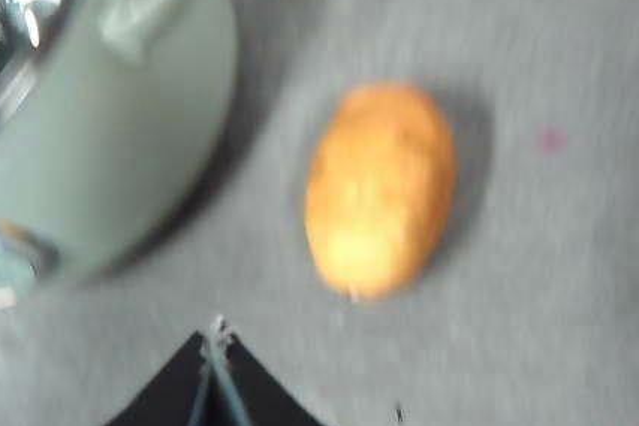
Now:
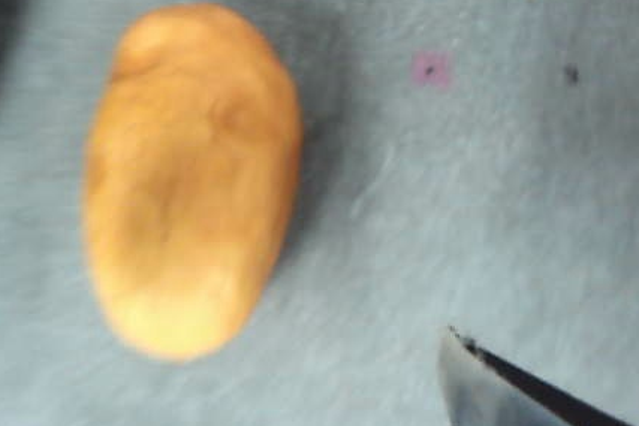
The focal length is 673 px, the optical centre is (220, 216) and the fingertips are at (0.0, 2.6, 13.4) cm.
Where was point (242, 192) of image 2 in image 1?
[410, 180]
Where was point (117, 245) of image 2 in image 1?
[328, 208]
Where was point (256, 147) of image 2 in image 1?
[421, 157]
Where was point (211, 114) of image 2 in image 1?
[394, 135]
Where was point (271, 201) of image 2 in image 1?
[430, 193]
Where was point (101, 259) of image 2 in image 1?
[315, 219]
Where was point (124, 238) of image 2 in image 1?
[333, 202]
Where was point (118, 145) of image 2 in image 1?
[334, 153]
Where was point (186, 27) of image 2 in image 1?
[380, 96]
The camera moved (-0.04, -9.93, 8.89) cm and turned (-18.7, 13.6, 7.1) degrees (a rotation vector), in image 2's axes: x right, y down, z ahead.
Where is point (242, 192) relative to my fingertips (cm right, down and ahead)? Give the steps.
In image 1: (410, 180)
Lens distortion: small
With the camera's turn undone = (410, 180) rotated by (18.7, -13.6, -7.1) degrees = (232, -62)
Shift in y = -62 - 192 = -254 px
Pixels from centre = -62 - 216 = -278 px
Depth = (focal length * move down - pixels from centre * move ahead) / shift = (673 * (-9.93) - (-278) * 8.89) / (-254) = (-6682.89 - (-2471.42)) / (-254) = -4211.47 / (-254) = 16.6 cm
Right of the camera = (x - centre x) * depth / focal length = (242 - 220) * 16.6 / 673 = 0.5 cm
Down from the camera = (y - centre y) * depth / focal length = (192 - 216) * 16.6 / 673 = -0.6 cm
Offset = (right, down, depth) - fingertips = (0.5, -0.6, 16.6) - (0.0, 2.6, 13.4) = (0.5, -3.2, 3.2) cm
Between the fingers? no
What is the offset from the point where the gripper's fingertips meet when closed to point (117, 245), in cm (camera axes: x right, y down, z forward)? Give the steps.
In image 1: (328, 208)
Lens distortion: small
With the camera's turn undone = (328, 208) rotated by (18.7, -13.6, -7.1) degrees = (152, -24)
Shift in y = -24 - 245 = -269 px
Pixels from centre = -24 - 216 = -240 px
Depth = (focal length * move down - pixels from centre * move ahead) / shift = (673 * (-9.93) - (-240) * 8.89) / (-269) = (-6682.89 - (-2133.6)) / (-269) = -4549.29 / (-269) = 16.9 cm
Right of the camera = (x - centre x) * depth / focal length = (117 - 220) * 16.9 / 673 = -2.6 cm
Down from the camera = (y - centre y) * depth / focal length = (245 - 216) * 16.9 / 673 = 0.7 cm
Offset = (right, down, depth) - fingertips = (-2.6, 0.7, 16.9) - (0.0, 2.6, 13.4) = (-2.6, -1.9, 3.5) cm
Between the fingers? no
